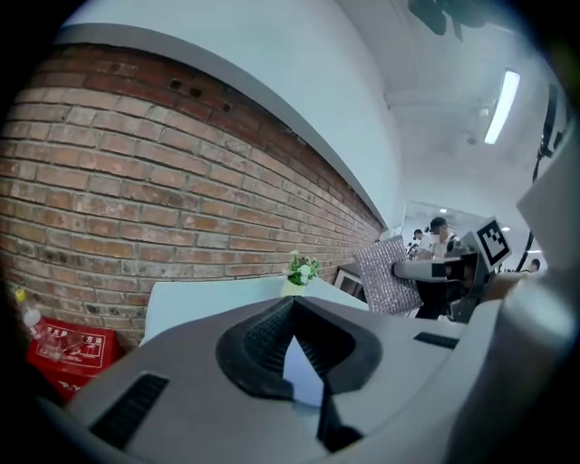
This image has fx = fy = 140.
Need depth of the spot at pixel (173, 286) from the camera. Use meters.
0.342 m
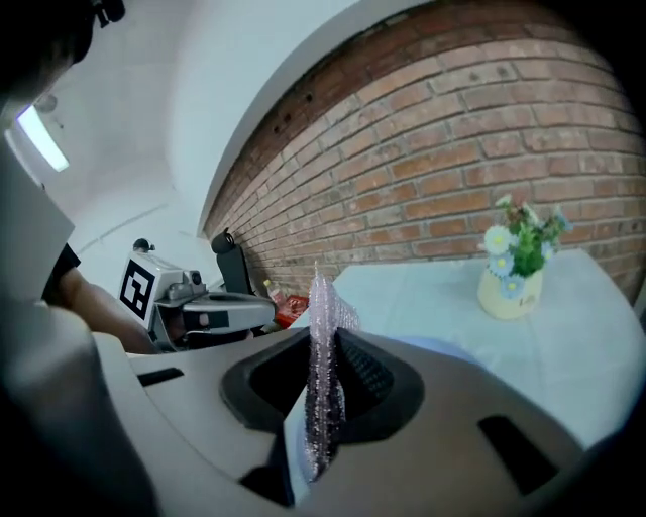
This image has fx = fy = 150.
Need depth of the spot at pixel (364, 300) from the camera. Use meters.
0.382 m
